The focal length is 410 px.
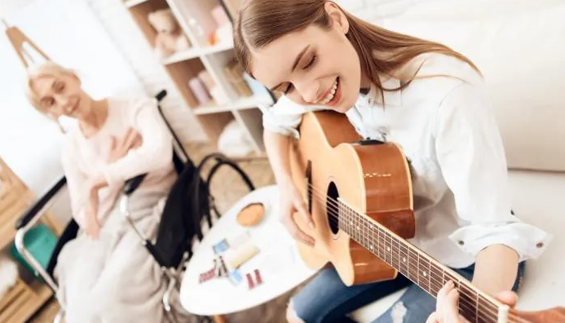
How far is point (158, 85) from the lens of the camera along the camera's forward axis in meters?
2.80

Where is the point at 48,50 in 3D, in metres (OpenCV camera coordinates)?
(-1.26, -0.59, 2.22)

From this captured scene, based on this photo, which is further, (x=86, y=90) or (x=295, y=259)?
(x=86, y=90)

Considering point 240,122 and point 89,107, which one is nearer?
point 89,107

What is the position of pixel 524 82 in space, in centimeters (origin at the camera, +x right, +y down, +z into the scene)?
(54, -17, 92)

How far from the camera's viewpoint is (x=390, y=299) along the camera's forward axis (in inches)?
37.6

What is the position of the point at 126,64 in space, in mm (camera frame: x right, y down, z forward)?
(-1032, -646, 2741)

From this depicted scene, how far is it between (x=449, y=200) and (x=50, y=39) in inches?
87.1

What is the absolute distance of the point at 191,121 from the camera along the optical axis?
114 inches

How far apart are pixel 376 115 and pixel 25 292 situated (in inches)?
81.9

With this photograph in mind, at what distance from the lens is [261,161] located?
241cm

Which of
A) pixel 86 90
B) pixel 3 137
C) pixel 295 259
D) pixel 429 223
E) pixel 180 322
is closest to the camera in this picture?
pixel 429 223

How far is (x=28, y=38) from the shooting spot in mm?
2109

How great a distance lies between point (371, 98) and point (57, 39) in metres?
2.08

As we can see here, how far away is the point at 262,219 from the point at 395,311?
0.60 metres

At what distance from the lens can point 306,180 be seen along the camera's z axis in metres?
1.12

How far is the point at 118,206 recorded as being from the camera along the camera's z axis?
161 cm

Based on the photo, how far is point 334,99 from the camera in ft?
2.33

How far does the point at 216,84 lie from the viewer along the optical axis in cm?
232

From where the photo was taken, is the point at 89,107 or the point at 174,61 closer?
the point at 89,107

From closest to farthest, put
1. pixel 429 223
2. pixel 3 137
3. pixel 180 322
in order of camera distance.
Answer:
pixel 429 223 < pixel 180 322 < pixel 3 137

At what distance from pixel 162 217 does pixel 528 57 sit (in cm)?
113

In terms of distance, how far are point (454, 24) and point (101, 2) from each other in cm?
223
